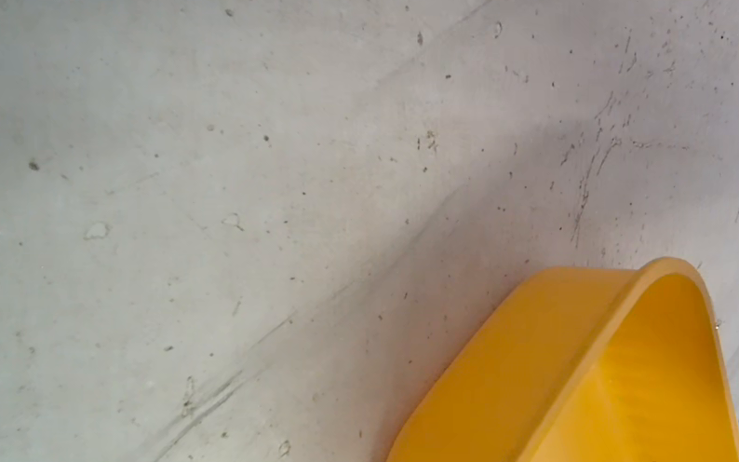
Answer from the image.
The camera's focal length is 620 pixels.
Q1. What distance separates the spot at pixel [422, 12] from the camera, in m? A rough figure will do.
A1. 0.22

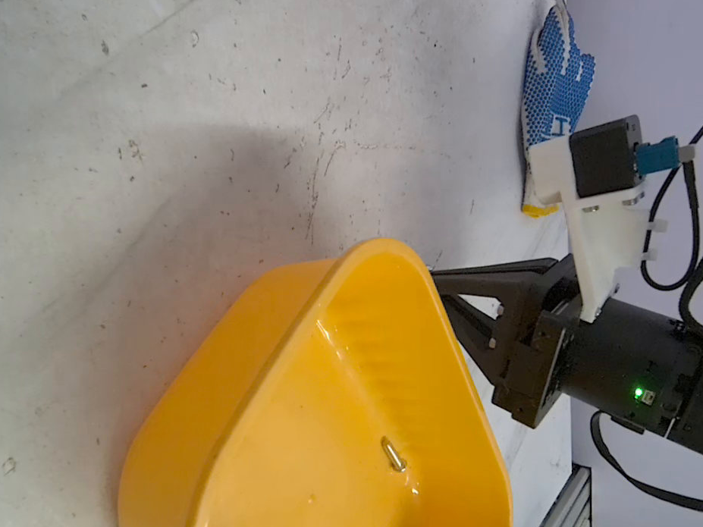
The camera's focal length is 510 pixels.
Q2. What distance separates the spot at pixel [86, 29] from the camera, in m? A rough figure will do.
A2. 0.18

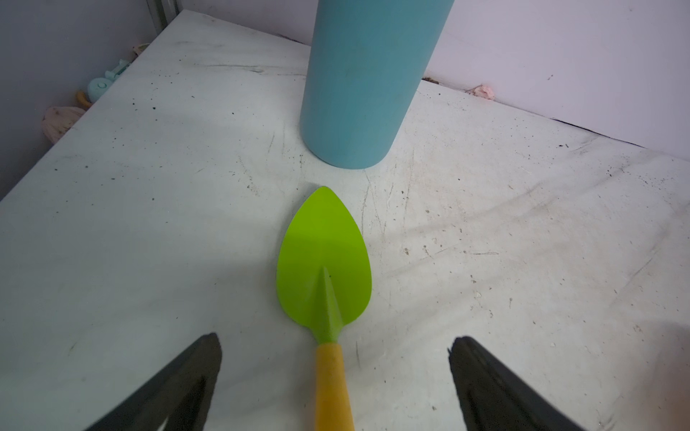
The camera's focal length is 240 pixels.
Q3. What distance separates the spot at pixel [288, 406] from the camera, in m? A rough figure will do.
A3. 0.14

